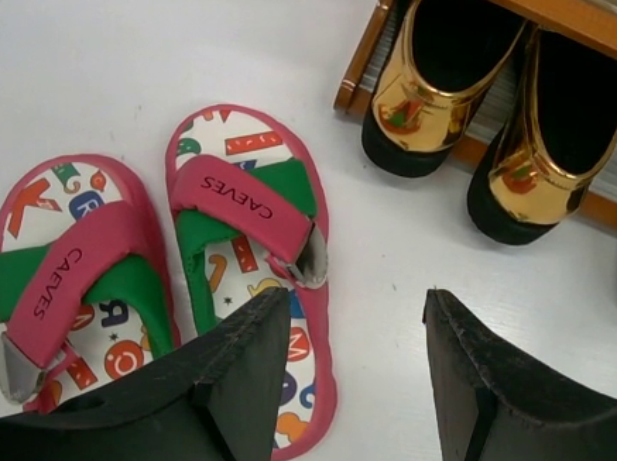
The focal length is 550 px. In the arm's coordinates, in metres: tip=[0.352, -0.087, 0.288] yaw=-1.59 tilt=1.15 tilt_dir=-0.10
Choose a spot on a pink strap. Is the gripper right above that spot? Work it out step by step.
Pink strap: pixel (109, 233)
Where the gripper would land: (311, 348)
Error right in the picture ~ -0.125 m
Error up in the picture ~ 0.066 m
Picture right, in the arm's axes = (cos(yaw), sin(yaw)) = (cos(-1.59), sin(-1.59)) = (-0.019, -1.000)
Picture up, in the arm's axes = (-sin(yaw), cos(yaw)) = (1.000, -0.019)
Move = error right * picture right + error up * picture up = -0.125 * (-0.019, -1.000) + 0.066 * (1.000, -0.019) = (0.068, 0.124) m
New position = tip + move = (0.352, -0.087) + (0.068, 0.124) = (0.420, 0.037) m
Distance to move = sqrt(0.068**2 + 0.124**2) = 0.141 m
Lined up (within 0.02 m)? 0.141 >= 0.02, so no
